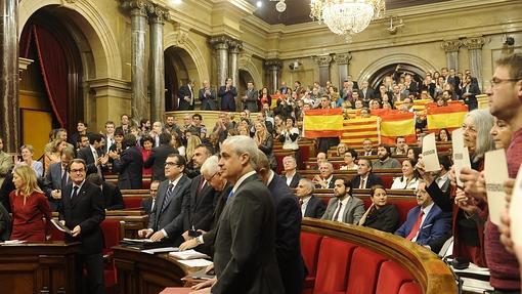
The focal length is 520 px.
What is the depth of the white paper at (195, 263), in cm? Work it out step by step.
Endpoints: (180, 263), (212, 262)
Physical span: about 19.8 cm
Span in pixels = sqrt((212 - 180)^2 + (263 - 262)^2) = 32 px
Depth = focal length * physical span / span in pixels = 520 * 19.8 / 32 = 321.8 cm
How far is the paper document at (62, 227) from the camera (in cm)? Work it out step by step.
Endpoints: (50, 219), (71, 234)
Physical span: about 20.4 cm
Span in pixels = sqrt((71 - 50)^2 + (234 - 219)^2) = 26 px
Depth = focal length * physical span / span in pixels = 520 * 20.4 / 26 = 408.0 cm
